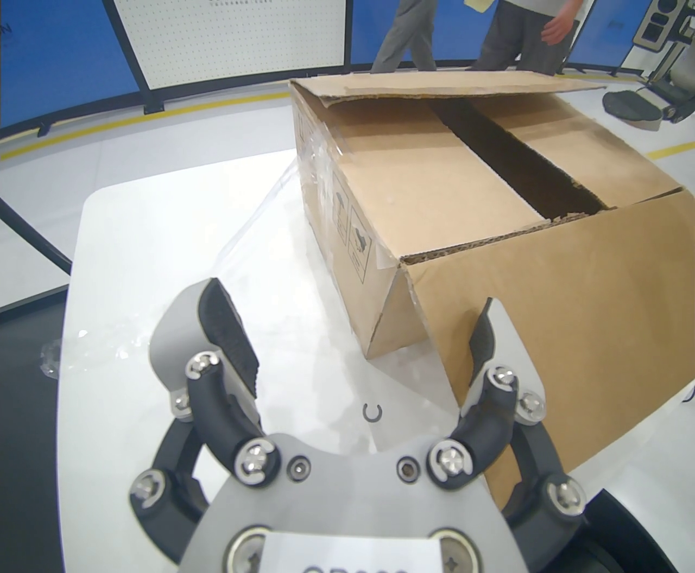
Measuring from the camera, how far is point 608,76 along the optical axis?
3.135m

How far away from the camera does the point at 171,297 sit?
0.289 metres

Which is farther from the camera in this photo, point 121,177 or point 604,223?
point 121,177

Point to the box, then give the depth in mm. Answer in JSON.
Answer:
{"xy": [542, 303], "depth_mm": 138}

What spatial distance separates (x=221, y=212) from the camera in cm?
36.4

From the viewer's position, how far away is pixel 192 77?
170.9cm

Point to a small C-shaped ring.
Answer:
(372, 411)

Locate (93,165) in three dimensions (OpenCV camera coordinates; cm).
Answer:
(-150.0, -69.8, 138.2)

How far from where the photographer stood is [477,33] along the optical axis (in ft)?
7.470

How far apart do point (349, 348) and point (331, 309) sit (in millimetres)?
51

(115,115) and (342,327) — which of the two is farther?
(115,115)

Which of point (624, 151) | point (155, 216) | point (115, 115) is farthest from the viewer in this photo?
point (115, 115)

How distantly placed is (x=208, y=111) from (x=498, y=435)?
2.373 m

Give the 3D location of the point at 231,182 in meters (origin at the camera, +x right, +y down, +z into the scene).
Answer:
(-0.193, -0.163, 0.398)

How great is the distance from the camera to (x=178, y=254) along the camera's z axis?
0.320 meters

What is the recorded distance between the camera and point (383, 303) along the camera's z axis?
168 mm

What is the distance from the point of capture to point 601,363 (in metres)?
0.139

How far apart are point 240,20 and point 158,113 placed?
835 millimetres

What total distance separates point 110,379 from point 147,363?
0.116 ft
